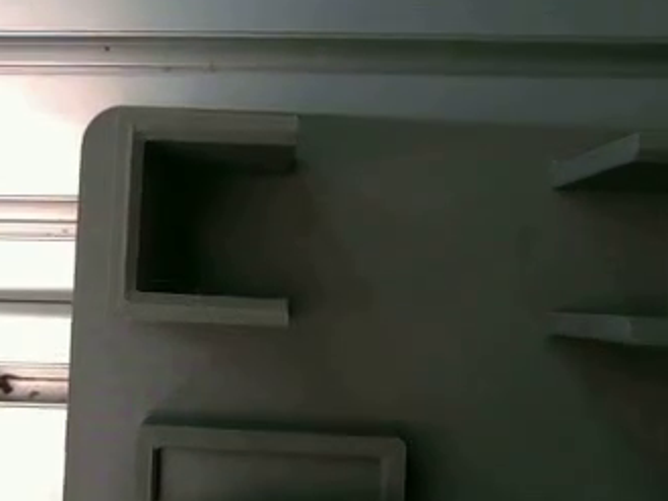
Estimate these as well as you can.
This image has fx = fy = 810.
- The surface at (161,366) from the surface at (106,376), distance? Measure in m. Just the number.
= 0.013
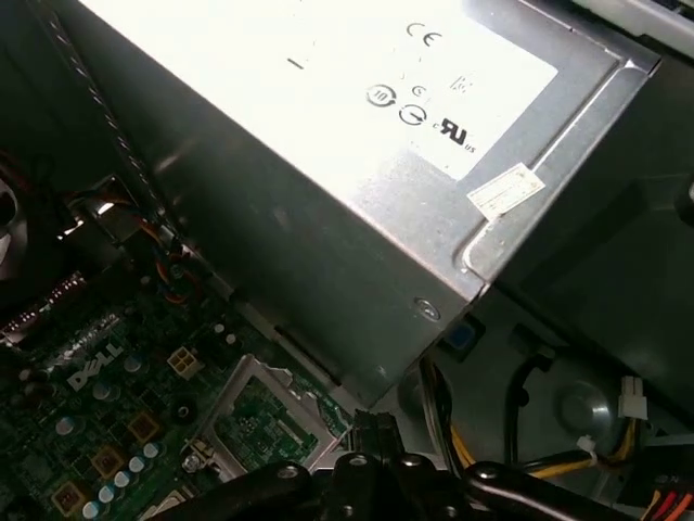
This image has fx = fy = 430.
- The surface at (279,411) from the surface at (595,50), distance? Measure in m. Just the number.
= 0.177
